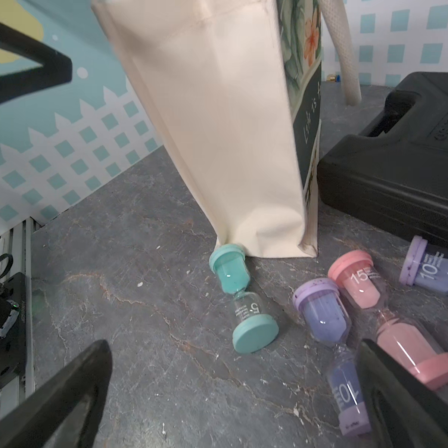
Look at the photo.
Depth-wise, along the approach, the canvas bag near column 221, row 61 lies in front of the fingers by 16cm.
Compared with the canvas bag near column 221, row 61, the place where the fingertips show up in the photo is lower.
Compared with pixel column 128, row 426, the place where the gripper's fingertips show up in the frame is higher.
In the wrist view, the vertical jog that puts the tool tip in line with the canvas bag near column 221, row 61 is 10cm up.
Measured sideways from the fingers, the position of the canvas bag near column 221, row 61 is 1cm to the left.
